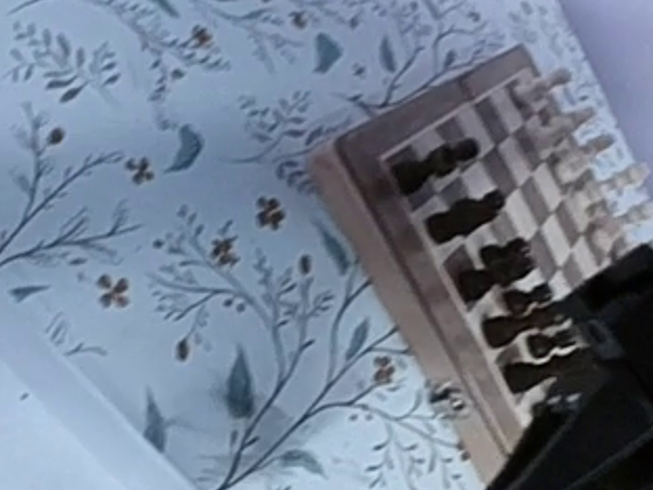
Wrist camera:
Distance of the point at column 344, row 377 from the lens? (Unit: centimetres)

Around 32.8 centimetres.

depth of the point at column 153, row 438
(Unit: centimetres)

Around 25.3 centimetres.

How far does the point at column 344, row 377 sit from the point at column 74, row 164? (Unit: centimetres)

Around 15.5 centimetres.

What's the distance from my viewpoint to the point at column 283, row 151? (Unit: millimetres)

Around 349 millimetres.

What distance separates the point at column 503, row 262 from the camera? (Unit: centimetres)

Around 36.4 centimetres.

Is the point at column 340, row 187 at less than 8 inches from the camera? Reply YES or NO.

NO.

